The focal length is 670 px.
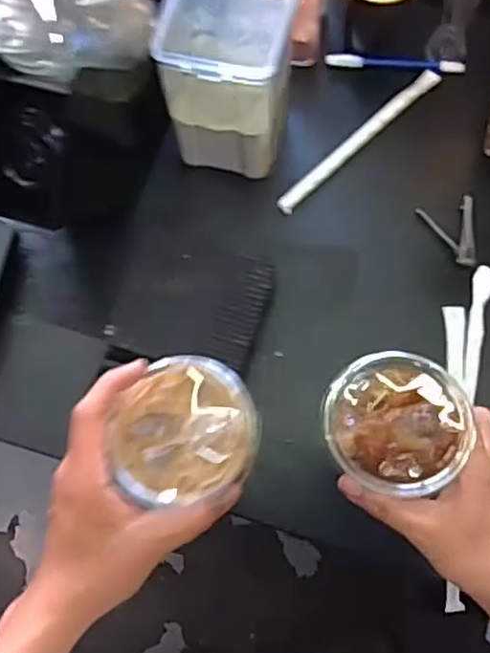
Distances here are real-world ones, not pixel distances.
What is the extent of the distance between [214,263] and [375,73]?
0.31m

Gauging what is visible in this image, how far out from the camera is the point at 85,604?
39.6 cm

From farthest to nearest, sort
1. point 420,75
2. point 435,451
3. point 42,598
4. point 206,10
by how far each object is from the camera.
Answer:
1. point 420,75
2. point 206,10
3. point 435,451
4. point 42,598

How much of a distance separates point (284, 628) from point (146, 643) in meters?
0.30

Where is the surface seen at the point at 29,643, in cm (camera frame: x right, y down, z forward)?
(-12.6, 18.5, 37.8)

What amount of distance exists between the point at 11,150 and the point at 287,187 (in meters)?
0.28

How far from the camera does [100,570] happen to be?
399 mm

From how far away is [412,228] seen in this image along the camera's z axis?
2.245ft

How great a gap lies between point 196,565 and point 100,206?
1000 mm

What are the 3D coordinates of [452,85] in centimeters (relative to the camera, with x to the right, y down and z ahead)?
(23.0, -26.6, 76.3)

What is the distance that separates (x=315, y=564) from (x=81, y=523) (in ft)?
3.74

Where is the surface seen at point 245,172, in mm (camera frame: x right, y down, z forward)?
(0, -157, 701)

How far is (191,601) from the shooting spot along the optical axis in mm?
1443

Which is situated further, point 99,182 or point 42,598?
point 99,182

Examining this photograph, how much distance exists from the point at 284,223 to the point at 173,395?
0.31 meters

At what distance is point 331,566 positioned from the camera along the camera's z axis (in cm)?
140.5

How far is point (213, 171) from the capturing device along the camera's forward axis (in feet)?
2.32

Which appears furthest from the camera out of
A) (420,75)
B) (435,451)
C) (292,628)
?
(292,628)

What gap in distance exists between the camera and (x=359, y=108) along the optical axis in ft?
2.48

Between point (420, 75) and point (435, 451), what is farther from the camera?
point (420, 75)

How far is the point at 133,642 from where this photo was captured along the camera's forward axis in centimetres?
139.5

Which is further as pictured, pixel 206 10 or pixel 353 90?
pixel 353 90

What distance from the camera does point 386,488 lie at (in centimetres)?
44.9
